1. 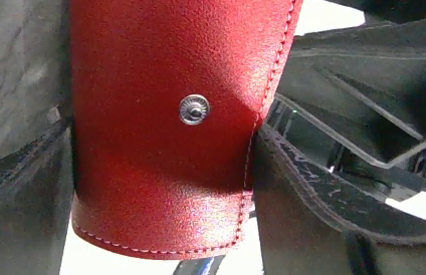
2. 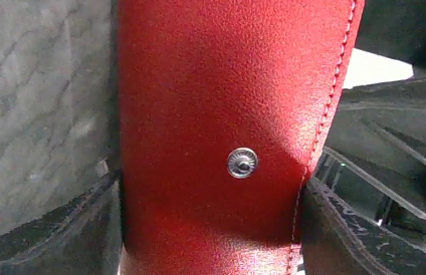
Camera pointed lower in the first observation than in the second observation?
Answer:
Yes.
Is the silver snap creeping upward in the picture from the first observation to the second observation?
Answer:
No.
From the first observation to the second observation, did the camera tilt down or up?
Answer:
Up.
